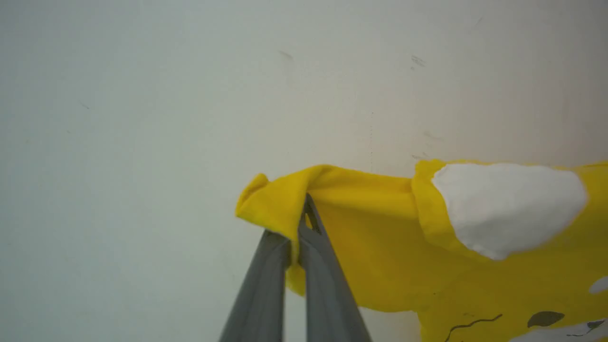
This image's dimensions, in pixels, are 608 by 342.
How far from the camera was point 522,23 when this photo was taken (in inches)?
8.90

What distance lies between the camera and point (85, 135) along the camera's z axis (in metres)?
0.293

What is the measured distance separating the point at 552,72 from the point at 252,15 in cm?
34.8

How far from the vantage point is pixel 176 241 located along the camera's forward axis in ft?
0.944

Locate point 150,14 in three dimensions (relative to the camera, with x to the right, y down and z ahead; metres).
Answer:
(-0.189, -0.205, 0.275)

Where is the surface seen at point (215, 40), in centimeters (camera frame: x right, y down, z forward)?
(-10.3, -16.6, 26.8)

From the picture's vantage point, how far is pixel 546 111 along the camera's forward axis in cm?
25.0

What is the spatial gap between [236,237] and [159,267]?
11.5 cm

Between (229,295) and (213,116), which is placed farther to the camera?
(229,295)

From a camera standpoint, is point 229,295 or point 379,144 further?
point 229,295

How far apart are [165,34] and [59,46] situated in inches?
6.18

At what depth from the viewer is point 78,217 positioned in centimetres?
27.9

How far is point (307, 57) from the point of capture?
249 mm

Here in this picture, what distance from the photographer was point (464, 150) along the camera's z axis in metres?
0.260

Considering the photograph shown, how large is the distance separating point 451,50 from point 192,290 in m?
0.424

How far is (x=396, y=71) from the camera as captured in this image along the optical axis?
23.8 centimetres

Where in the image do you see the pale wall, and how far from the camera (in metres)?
[142,95], 0.278 metres
